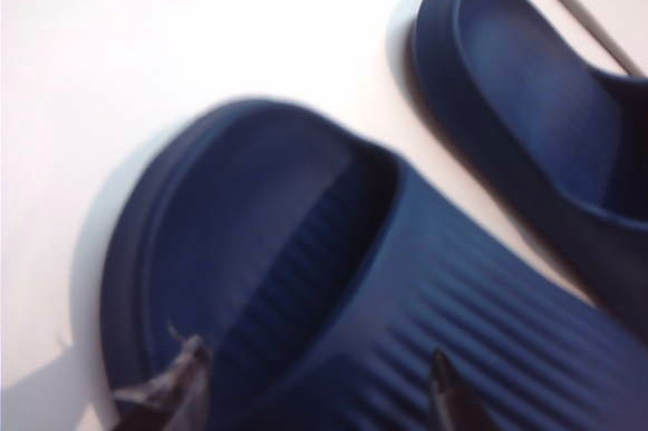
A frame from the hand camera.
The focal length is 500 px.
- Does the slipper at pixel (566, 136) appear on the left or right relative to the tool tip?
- Right
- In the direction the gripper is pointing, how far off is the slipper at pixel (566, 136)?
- Approximately 16.6 cm
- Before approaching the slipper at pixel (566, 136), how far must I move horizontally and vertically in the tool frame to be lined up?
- Right: 10.8 cm, then down: 3.1 cm
